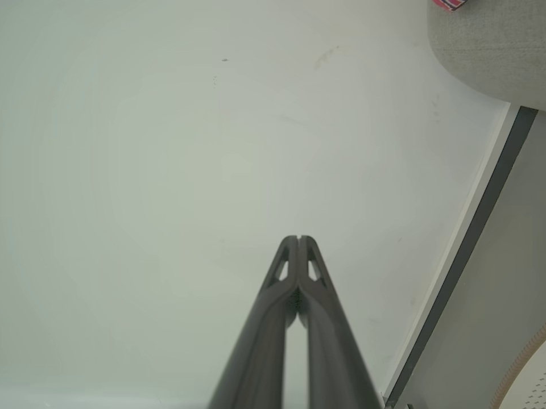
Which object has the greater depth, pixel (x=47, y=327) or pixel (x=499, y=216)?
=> pixel (x=47, y=327)
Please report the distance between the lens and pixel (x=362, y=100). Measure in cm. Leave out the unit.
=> 49.6
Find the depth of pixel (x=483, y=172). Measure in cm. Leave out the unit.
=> 53.4
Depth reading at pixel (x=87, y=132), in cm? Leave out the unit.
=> 54.2
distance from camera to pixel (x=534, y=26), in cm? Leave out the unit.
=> 17.5
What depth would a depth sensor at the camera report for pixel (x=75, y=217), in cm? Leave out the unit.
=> 61.6
